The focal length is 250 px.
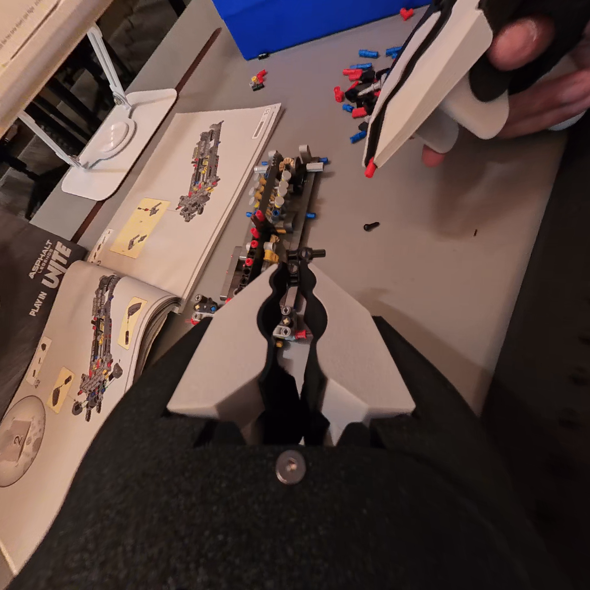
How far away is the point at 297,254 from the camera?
0.15 metres

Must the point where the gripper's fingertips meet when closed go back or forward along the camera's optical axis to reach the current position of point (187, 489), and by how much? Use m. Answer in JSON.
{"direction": "back", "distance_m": 0.106}

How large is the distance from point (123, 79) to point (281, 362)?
282.3 centimetres

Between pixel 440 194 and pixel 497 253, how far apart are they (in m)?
0.06

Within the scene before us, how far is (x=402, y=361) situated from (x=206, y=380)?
0.06m

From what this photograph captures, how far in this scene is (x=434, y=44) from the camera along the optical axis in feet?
0.38

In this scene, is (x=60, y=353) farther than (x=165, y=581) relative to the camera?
Yes

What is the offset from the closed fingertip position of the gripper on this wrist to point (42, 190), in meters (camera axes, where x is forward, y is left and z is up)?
(1.573, 1.757, 0.715)

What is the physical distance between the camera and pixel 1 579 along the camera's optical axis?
21.6 cm

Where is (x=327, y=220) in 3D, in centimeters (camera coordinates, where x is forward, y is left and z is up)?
(22.6, -3.0, 6.8)

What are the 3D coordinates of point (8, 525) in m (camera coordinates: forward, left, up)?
(0.230, 0.266, -0.214)

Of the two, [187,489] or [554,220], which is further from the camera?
[554,220]

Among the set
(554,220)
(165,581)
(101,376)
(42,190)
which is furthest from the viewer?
(42,190)

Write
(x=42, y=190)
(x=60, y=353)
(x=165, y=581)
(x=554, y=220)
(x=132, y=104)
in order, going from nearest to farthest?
(x=165, y=581) → (x=554, y=220) → (x=60, y=353) → (x=132, y=104) → (x=42, y=190)

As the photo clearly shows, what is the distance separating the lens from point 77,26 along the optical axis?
0.915 ft

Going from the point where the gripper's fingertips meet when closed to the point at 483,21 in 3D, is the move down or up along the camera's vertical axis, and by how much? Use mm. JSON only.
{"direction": "up", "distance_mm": 99}

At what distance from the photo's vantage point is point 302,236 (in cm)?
22.9

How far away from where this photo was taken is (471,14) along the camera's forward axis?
0.10 metres

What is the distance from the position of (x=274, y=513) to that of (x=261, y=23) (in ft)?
1.57

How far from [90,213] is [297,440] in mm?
433

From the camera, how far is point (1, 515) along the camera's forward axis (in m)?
0.24

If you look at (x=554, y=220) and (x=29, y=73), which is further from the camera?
(x=29, y=73)

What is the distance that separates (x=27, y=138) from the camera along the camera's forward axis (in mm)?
2152

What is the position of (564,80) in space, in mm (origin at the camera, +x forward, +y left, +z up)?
(135, -147, 117)

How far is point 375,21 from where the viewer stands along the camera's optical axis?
0.974 ft

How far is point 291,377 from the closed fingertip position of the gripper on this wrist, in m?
0.09

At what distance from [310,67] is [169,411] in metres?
0.40
